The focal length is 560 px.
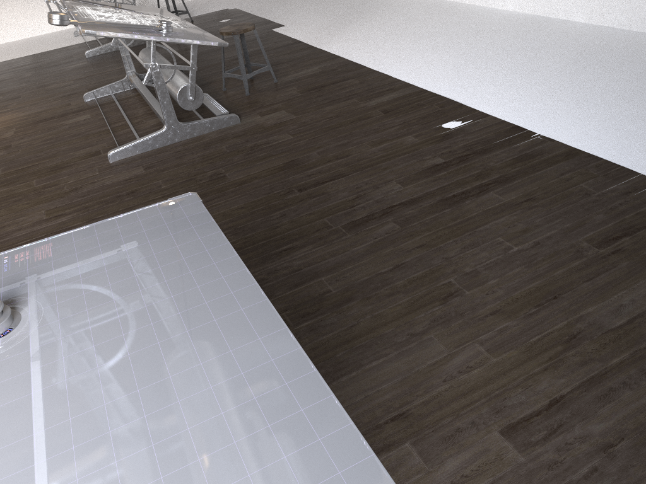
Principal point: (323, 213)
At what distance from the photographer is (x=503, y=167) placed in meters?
3.04

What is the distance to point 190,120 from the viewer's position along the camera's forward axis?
443 centimetres

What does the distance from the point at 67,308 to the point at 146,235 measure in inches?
11.3

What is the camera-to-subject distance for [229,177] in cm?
343

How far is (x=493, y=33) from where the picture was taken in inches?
209

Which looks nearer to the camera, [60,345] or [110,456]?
[110,456]

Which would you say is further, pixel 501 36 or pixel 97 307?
pixel 501 36

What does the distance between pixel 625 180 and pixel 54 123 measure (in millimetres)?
4396

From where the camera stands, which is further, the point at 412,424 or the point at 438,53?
the point at 438,53

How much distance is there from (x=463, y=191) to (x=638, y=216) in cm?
80

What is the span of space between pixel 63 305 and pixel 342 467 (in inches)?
29.1

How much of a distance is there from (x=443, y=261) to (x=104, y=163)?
2.60 m

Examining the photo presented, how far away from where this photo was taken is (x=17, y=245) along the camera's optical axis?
308cm

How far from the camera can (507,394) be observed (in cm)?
178

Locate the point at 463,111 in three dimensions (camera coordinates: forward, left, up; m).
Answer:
(3.80, -0.96, 0.69)

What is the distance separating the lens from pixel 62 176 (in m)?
3.81

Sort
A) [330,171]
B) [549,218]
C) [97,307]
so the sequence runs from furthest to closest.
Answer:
[330,171] → [549,218] → [97,307]

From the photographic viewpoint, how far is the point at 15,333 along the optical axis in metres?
1.14

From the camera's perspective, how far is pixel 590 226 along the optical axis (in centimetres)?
247

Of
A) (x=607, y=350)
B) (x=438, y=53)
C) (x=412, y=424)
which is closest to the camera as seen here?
(x=412, y=424)

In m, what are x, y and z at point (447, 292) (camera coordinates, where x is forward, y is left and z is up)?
(2.23, -0.50, -0.32)

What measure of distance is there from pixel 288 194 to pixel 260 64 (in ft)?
7.27

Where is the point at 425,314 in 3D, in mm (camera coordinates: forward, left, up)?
(2144, -393, -392)
